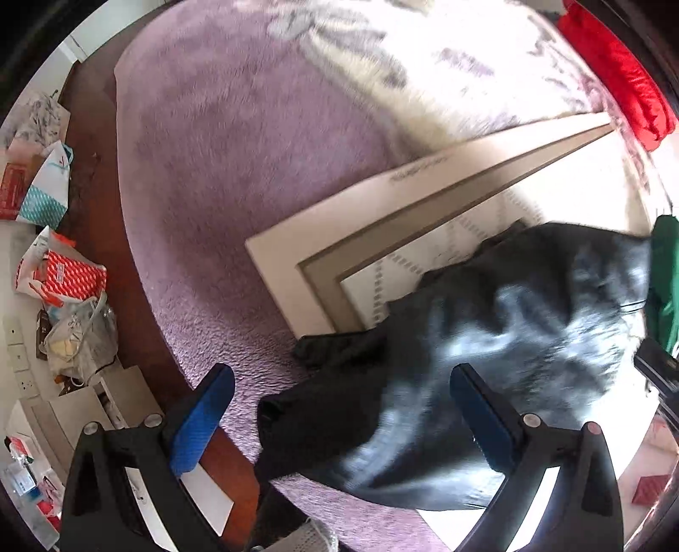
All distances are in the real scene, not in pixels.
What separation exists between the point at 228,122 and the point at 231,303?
14.3 cm

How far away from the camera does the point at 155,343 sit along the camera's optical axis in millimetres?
592

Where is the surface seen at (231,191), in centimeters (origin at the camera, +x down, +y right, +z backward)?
(-6.4, -7.7, -16.4)

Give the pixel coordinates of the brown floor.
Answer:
[98, 237]

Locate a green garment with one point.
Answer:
(664, 275)

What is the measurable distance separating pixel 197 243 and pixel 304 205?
0.08 meters

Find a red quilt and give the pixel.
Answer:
(619,71)

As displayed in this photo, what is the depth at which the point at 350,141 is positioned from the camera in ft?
0.59

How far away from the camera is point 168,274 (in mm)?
154

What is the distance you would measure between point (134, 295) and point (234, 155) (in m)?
0.69

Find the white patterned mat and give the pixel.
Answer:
(429, 263)

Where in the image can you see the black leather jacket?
[501,339]

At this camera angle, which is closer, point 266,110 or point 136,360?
point 266,110

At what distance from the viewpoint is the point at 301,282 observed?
0.16 m

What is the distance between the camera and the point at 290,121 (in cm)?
17.3

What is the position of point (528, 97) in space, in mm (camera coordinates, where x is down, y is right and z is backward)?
(-259, 261, -221)

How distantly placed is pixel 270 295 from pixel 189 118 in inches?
6.74

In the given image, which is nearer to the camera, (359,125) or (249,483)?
(359,125)

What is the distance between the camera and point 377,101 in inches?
7.29

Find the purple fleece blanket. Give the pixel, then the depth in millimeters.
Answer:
[237, 178], 166 millimeters

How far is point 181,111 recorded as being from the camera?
0.16m

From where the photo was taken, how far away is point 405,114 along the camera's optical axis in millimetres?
188
